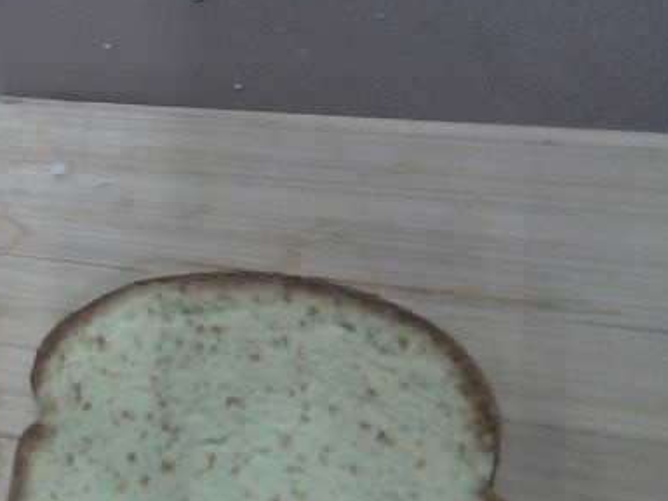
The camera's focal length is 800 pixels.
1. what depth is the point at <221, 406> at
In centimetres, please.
about 16.9 centimetres
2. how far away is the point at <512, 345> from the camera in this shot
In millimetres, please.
about 177 millimetres
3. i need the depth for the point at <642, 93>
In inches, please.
about 7.5 inches
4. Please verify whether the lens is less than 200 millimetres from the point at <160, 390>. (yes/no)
yes
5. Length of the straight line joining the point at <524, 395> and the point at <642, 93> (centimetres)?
about 7.6 centimetres
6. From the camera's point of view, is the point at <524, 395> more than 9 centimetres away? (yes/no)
yes
